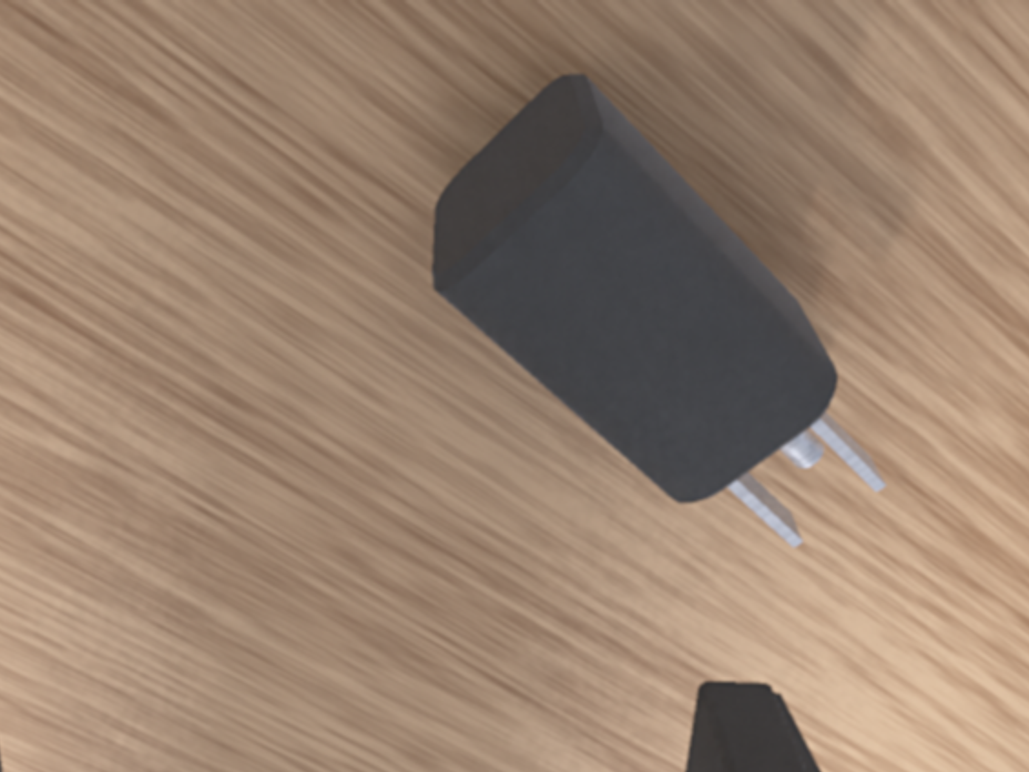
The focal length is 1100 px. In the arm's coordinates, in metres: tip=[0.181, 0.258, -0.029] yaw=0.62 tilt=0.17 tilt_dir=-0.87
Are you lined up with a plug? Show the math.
Plug: pixel (636, 303)
Where the gripper would land: (375, 435)
Offset right in the picture ≈ 0.030 m
Offset up in the picture ≈ 0.039 m
Picture right, in the arm's axes = (cos(yaw), sin(yaw)) = (cos(0.62), sin(0.62)) = (0.814, 0.581)
Picture up, in the arm's axes = (-sin(yaw), cos(yaw)) = (-0.581, 0.814)
Move = offset right × picture right + offset up × picture up = 0.030 × (0.814, 0.581) + 0.039 × (-0.581, 0.814) = (0.002, 0.049) m
Goal = tip + move = (0.181, 0.258) + (0.002, 0.049) = (0.183, 0.307) m
Length of the move = √(0.002² + 0.049²) = 0.049 m
Lined up (within 0.02 m)? 0.049 ≥ 0.02, so no
